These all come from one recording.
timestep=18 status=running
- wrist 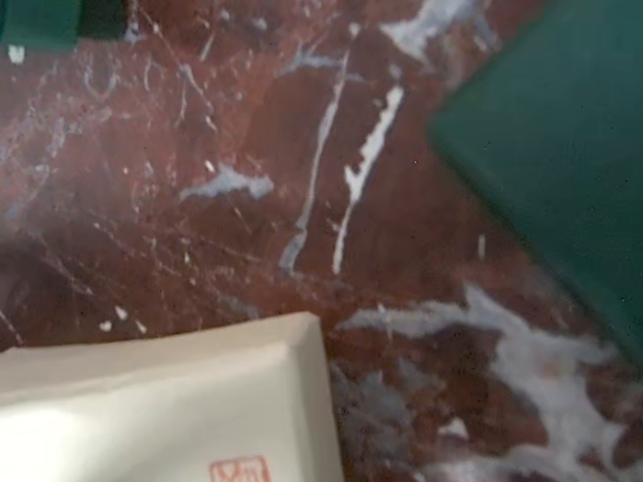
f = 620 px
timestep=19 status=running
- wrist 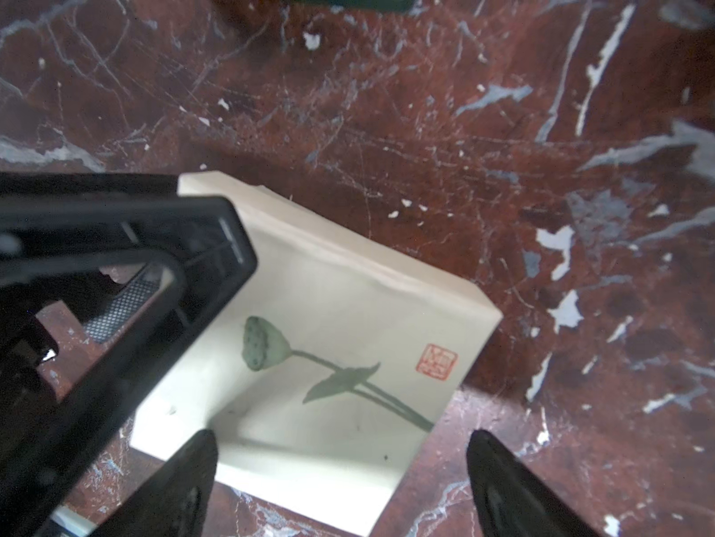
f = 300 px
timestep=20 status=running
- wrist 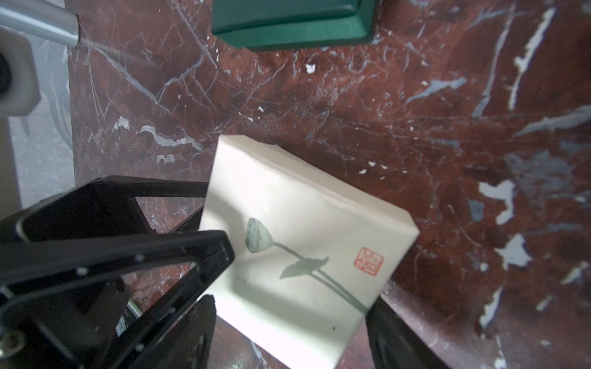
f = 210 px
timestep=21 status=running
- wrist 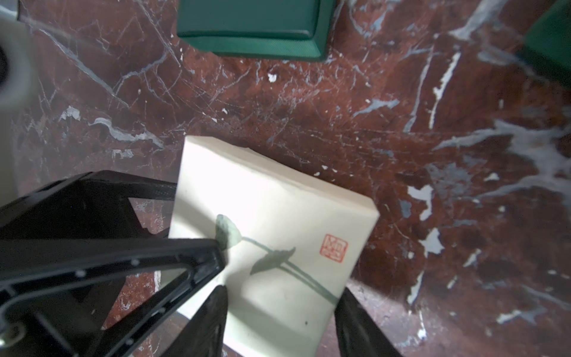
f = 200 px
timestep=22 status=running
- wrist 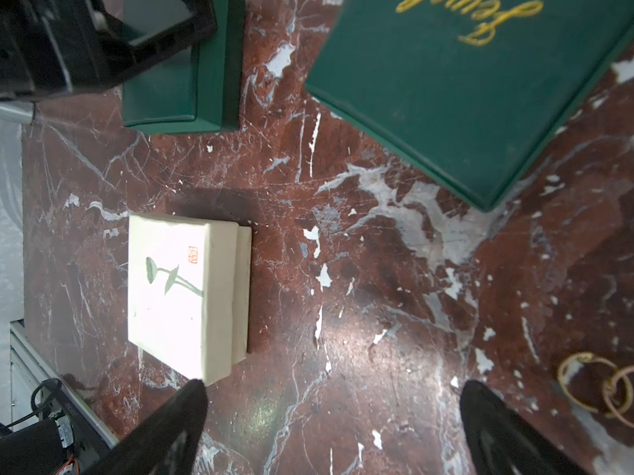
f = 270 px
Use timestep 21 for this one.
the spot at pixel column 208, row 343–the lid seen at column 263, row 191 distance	5.4 centimetres
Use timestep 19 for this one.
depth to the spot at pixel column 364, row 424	8.8 centimetres
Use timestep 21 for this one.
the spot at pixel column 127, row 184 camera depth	12.4 centimetres
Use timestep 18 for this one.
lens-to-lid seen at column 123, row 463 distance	9.0 centimetres
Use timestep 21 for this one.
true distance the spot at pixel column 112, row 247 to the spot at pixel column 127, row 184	6.0 centimetres
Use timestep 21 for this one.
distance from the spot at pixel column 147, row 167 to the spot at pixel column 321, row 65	17.4 centimetres
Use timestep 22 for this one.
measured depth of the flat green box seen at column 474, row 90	7.7 centimetres
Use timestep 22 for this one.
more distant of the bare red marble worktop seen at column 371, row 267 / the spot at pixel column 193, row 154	the spot at pixel column 193, row 154
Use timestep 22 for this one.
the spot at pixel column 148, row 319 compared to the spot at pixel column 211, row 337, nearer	the spot at pixel column 211, row 337
